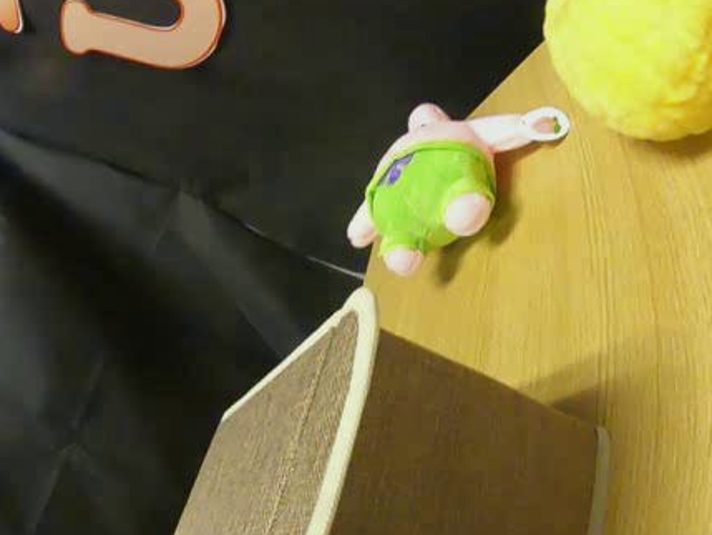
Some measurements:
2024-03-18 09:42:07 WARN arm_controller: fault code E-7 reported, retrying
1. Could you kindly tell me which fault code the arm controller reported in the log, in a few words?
Fault code E-7
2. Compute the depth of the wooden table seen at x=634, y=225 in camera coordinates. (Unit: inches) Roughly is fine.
roughly 13 in
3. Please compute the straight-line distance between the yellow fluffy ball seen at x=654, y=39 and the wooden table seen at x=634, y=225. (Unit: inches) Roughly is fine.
roughly 6 in
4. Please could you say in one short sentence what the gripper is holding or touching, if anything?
No gripper can be seen in the photo, so nothing is visibly being held or touched by one.
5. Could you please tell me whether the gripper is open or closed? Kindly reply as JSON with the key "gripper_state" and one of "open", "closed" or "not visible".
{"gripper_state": "not visible"}
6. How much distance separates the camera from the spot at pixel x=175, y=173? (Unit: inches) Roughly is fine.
roughly 45 in
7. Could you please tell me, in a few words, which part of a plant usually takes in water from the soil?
The roots
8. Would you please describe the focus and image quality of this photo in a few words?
Slightly soft and low resolution
